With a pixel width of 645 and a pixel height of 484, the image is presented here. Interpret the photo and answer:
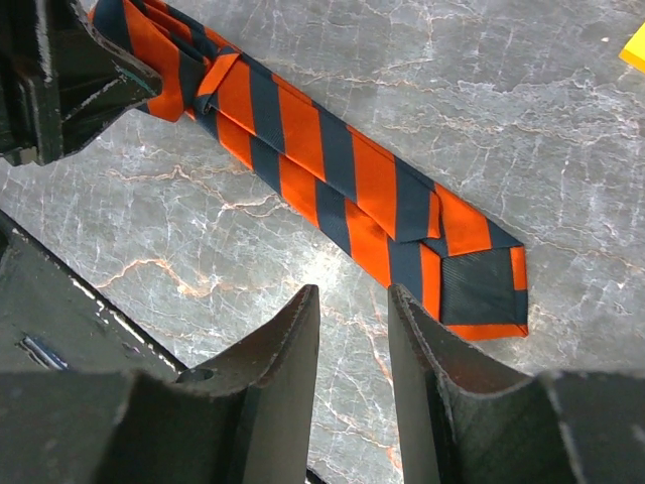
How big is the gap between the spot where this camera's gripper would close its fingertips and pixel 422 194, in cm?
11.0

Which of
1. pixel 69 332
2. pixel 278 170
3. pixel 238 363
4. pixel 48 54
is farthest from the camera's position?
pixel 69 332

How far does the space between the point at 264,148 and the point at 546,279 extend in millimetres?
183

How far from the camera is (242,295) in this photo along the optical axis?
0.29m

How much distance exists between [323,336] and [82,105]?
0.577 feet

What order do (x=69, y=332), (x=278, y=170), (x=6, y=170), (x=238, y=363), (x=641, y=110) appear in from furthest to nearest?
(x=6, y=170)
(x=69, y=332)
(x=278, y=170)
(x=641, y=110)
(x=238, y=363)

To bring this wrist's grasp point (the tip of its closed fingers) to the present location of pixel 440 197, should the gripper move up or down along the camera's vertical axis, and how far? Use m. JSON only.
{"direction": "up", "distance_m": 0.042}

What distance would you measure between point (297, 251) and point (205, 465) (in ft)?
0.74

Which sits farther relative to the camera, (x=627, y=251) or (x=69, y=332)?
(x=69, y=332)

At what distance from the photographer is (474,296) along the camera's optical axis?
0.23 meters

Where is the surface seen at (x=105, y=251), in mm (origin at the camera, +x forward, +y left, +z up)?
(333, 159, -7)

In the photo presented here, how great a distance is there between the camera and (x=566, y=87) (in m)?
0.22

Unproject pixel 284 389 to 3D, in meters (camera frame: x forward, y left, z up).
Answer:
(0.081, 0.007, -0.027)

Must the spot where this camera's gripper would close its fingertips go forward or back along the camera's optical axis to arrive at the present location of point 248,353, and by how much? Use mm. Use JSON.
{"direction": "back", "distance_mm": 61}

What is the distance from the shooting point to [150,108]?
27.3 cm

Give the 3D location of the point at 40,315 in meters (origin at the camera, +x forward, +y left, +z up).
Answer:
(0.352, 0.216, -0.056)

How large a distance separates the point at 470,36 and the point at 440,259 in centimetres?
12.7

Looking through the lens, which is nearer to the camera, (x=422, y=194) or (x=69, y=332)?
(x=422, y=194)

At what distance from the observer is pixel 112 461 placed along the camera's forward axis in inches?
1.29

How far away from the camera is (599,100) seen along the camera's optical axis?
216 mm

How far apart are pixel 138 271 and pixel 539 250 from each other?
0.27 meters

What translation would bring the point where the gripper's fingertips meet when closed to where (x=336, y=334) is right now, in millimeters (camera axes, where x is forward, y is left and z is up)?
(117, 2, -39)

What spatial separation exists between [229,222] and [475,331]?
0.17m

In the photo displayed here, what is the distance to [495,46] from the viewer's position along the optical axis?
23.5cm

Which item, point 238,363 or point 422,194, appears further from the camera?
point 422,194

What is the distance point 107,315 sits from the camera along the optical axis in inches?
13.01

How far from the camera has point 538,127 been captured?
226mm
